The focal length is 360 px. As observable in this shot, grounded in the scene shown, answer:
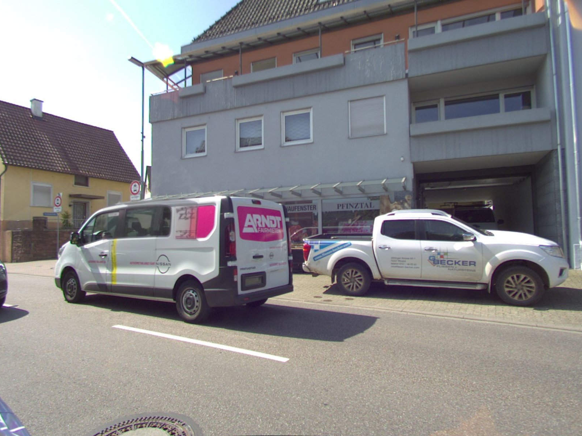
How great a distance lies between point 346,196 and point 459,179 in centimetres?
434

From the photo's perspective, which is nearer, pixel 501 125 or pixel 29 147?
pixel 501 125

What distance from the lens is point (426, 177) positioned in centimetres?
1320

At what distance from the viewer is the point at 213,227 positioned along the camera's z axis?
5.36m

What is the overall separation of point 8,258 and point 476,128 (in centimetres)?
2319

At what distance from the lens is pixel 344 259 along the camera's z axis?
6170 millimetres

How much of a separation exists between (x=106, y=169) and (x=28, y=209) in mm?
5856

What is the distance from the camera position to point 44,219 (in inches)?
728

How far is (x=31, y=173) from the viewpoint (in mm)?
20952

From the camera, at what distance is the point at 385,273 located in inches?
309

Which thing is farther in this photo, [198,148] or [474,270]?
[198,148]

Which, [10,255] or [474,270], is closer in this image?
[474,270]

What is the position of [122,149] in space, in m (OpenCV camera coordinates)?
(-14.09, -5.54, 29.81)

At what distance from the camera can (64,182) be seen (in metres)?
23.1

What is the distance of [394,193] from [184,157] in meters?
8.33

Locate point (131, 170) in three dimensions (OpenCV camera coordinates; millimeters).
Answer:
(-12693, -3700, 28384)

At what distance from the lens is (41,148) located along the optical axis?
22.9m

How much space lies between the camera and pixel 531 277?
6.89 metres

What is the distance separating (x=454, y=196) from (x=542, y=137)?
995cm

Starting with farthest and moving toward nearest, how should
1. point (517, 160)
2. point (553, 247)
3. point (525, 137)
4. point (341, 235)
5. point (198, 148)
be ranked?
point (198, 148) → point (517, 160) → point (525, 137) → point (553, 247) → point (341, 235)

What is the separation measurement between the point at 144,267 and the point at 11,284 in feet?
26.2

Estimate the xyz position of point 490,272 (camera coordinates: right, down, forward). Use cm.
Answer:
(378, 101, 708)

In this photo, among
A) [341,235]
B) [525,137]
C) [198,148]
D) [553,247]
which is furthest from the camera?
[198,148]
